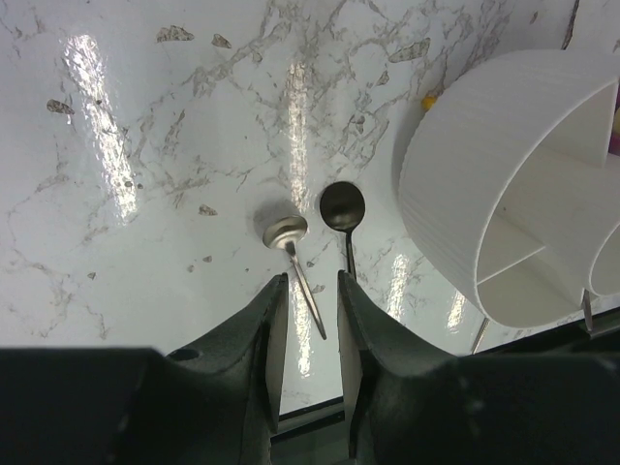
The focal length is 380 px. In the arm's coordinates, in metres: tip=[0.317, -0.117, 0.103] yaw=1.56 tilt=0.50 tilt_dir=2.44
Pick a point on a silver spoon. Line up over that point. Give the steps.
Silver spoon: at (287, 232)
Going straight down, the gripper lands at: (260, 194)
Offset right in the picture ≈ 0.013 m
Offset up in the picture ≈ -0.023 m
Picture right, in the arm's axes = (cos(yaw), sin(yaw)) = (cos(1.56), sin(1.56)) = (0.011, 1.000)
Picture up, in the arm's axes = (-sin(yaw), cos(yaw)) = (-1.000, 0.011)
Move = offset right × picture right + offset up × picture up = 0.013 × (0.011, 1.000) + (-0.023) × (-1.000, 0.011) = (0.023, 0.013) m
New position = tip + move = (0.317, -0.117) + (0.023, 0.013) = (0.340, -0.104) m
Length of the move = √(0.023² + 0.013²) = 0.026 m
Lined up before the move (within 0.02 m)? 0.026 ≥ 0.02, so no
